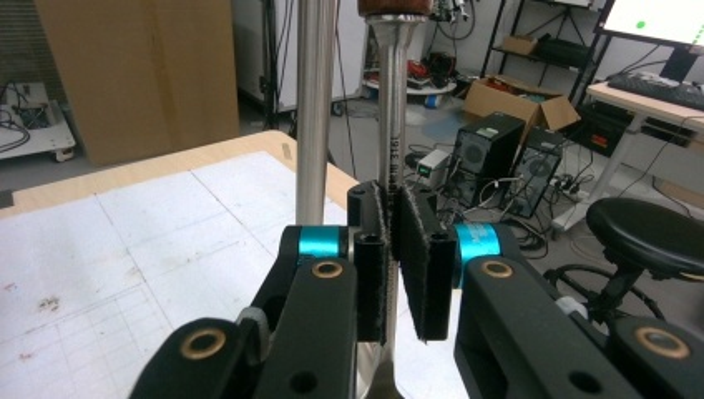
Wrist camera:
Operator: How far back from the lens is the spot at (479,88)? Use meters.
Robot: 2.526 m
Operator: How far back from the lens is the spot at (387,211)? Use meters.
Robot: 0.105 m
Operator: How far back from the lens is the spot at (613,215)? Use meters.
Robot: 0.938 m
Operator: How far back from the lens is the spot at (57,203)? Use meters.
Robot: 0.483 m
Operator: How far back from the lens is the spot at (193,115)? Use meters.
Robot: 1.799 m
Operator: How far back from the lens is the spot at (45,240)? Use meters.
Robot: 0.410 m
